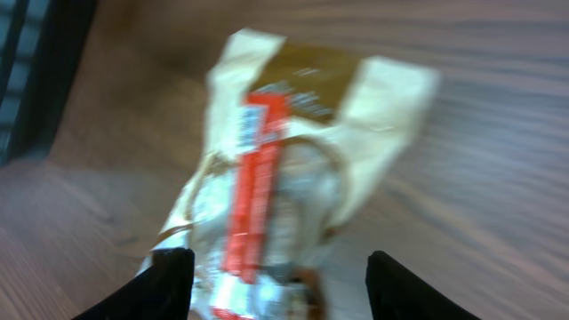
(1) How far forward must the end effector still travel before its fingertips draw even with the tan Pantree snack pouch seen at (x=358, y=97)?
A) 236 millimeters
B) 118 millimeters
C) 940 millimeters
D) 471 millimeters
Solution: B
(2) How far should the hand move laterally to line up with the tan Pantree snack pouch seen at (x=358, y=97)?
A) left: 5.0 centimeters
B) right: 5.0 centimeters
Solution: B
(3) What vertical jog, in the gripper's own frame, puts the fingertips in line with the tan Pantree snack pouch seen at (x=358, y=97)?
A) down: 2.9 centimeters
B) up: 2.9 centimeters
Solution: B
